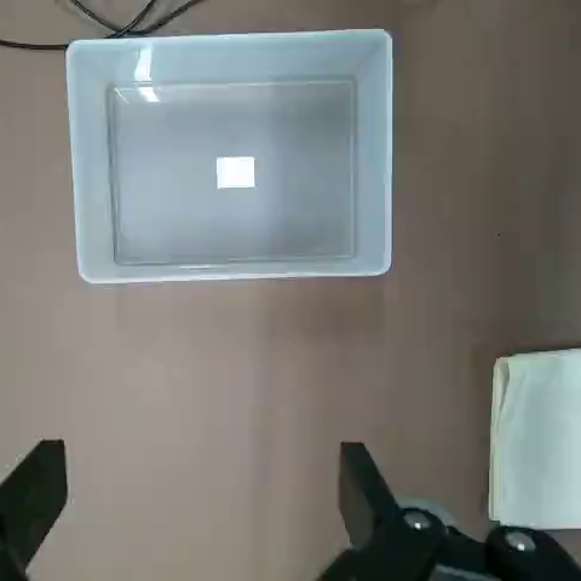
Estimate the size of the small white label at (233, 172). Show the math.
Actual size ≈ 4.6 cm
Edges: (217, 172), (254, 172)
Apparent size = 254 - 217 = 37 px
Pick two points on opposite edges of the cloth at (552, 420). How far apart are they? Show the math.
Actual size ≈ 22.8 cm
Edges: (552, 352), (552, 528)
Apparent size = 528 - 352 = 176 px
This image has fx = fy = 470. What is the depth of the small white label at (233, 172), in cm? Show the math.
Depth = focal length × actual size / apparent size = 470 × 4.6 / 37 = 58.4 cm
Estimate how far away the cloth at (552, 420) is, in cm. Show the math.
Depth = focal length × actual size / apparent size = 470 × 22.8 / 176 = 60.9 cm
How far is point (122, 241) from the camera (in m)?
0.58
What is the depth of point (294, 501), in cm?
61.0
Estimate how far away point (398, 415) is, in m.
0.60
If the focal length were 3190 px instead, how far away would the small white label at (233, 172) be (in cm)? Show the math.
Depth = focal length × actual size / apparent size = 3190 × 4.6 / 37 = 396.6 cm
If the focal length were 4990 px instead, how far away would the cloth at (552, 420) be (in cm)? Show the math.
Depth = focal length × actual size / apparent size = 4990 × 22.8 / 176 = 646.4 cm
